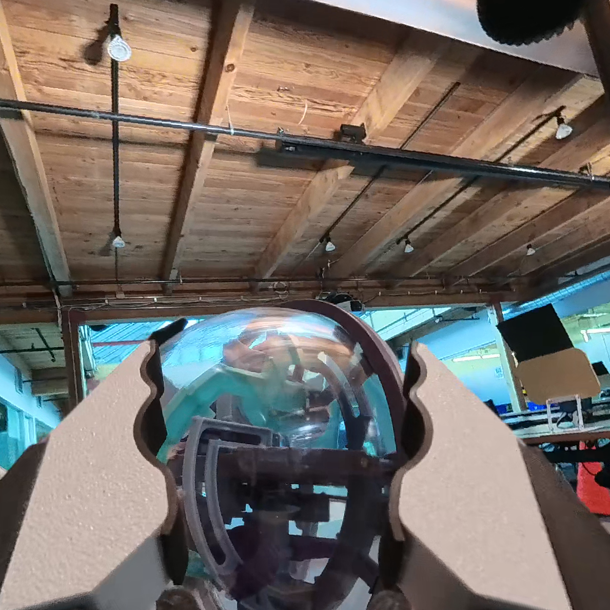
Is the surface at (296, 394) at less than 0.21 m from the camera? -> Yes.
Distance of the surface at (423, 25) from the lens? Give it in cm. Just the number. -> 174.0
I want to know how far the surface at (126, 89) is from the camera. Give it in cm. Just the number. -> 306.0
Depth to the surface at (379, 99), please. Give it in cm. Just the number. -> 347.0
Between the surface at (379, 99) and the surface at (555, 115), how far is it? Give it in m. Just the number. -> 1.905
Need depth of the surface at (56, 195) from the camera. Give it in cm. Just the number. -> 384.9
